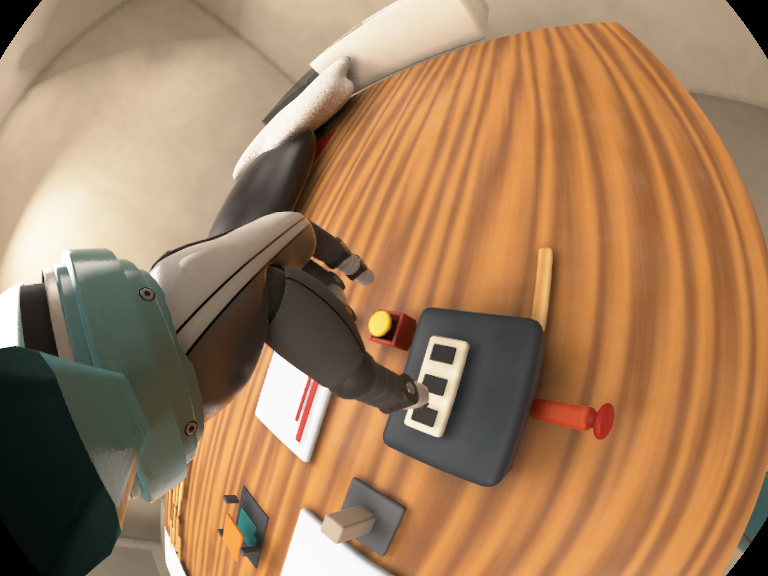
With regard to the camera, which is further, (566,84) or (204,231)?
(204,231)

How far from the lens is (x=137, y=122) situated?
36.35 inches

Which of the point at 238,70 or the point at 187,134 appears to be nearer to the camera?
the point at 187,134

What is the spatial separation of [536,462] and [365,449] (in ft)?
0.556

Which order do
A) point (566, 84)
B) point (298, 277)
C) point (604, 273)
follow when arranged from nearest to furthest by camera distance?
point (298, 277) < point (604, 273) < point (566, 84)

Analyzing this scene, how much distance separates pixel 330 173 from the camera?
0.569 metres

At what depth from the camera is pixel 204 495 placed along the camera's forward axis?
0.397 m

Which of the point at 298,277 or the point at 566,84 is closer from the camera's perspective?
the point at 298,277

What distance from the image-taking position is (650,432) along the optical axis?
107mm

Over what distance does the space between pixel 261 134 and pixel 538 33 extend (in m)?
0.829

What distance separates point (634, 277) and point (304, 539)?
1.465 feet

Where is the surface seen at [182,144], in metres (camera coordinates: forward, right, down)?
(1.203, -1.281, -0.912)

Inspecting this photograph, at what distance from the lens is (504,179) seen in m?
0.281

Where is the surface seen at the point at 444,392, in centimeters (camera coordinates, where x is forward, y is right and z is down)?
(16.5, 4.0, 6.9)

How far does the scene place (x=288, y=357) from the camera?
0.282 ft

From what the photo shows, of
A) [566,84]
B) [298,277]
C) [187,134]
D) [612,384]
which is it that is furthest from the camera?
[187,134]

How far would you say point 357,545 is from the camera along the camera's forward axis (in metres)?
0.195

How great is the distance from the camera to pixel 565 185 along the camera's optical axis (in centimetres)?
22.9

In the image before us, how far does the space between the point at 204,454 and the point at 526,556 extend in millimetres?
659

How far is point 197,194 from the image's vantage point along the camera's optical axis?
135.1cm

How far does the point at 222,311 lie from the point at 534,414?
0.189 m

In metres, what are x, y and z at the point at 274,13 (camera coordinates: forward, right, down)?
(1.066, -0.770, -1.929)

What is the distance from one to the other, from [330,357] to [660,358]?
0.235m
